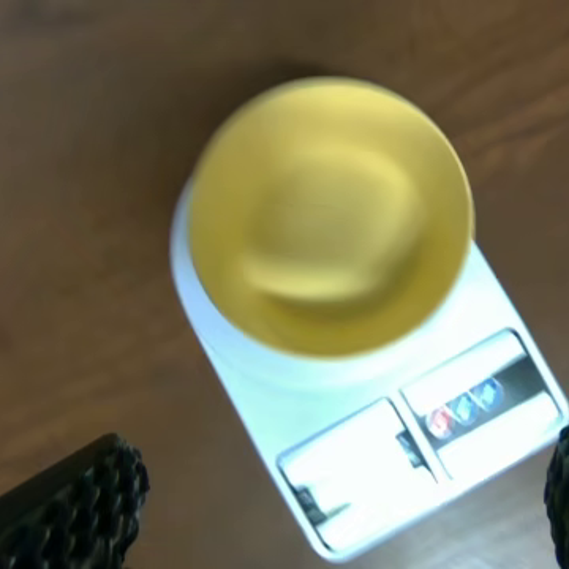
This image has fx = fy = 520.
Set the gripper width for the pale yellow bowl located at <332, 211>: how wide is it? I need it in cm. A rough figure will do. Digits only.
12

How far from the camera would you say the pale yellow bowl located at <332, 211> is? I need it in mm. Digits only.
250

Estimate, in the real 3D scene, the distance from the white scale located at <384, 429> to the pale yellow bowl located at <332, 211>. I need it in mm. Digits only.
113

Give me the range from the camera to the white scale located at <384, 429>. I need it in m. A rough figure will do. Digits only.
0.26

